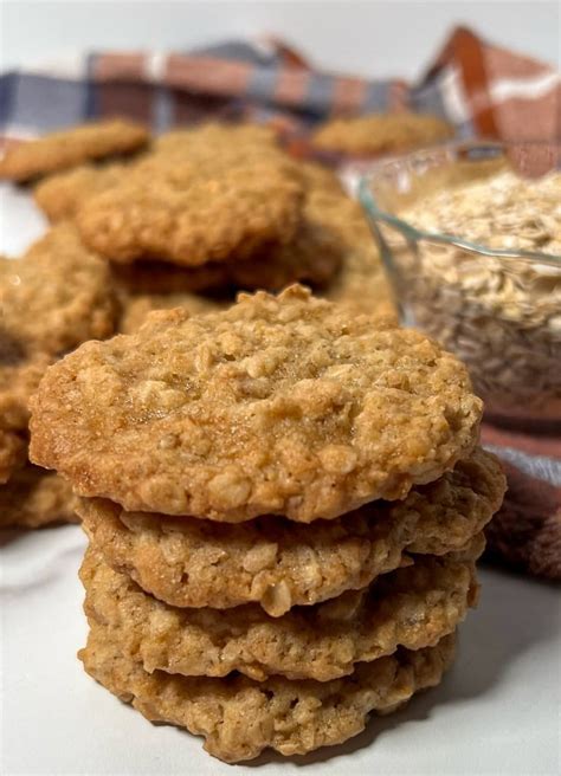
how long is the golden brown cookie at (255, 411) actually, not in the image 0.073 m
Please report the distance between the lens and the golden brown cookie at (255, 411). 0.235 m
